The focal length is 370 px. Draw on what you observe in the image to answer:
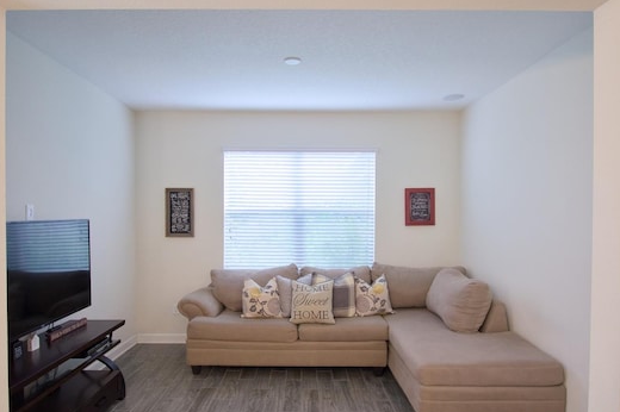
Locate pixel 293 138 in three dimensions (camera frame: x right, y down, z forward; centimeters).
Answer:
(-19, -77, 431)

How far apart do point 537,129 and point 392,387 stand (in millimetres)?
2380

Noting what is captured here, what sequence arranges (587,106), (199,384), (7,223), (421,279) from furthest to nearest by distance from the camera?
1. (421,279)
2. (199,384)
3. (587,106)
4. (7,223)

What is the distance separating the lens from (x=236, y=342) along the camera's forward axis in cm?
335

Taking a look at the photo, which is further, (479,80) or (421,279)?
(421,279)

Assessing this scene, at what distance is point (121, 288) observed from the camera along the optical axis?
3.80 meters

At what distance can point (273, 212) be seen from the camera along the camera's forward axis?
4.33 meters

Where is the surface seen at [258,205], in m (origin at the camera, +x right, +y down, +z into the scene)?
(-0.61, 0.00, 4.33)

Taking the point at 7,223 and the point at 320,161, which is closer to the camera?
the point at 7,223

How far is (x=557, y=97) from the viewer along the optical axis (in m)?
2.67

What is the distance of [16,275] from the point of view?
2052mm

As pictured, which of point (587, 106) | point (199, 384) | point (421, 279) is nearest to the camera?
point (587, 106)

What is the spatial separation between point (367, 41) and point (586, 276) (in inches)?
80.0

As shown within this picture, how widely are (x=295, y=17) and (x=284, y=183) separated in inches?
91.0

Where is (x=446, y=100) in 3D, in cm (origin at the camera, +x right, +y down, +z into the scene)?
(139, -107, 390)

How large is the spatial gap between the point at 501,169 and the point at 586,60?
3.84ft

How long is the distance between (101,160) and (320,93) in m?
2.18

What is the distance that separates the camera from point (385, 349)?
3367 mm

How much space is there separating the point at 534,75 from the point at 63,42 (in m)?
3.38

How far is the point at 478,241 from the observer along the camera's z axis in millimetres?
3863

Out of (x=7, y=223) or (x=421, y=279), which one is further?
(x=421, y=279)

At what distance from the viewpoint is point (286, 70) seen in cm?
301

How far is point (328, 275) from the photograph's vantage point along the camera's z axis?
13.1 feet
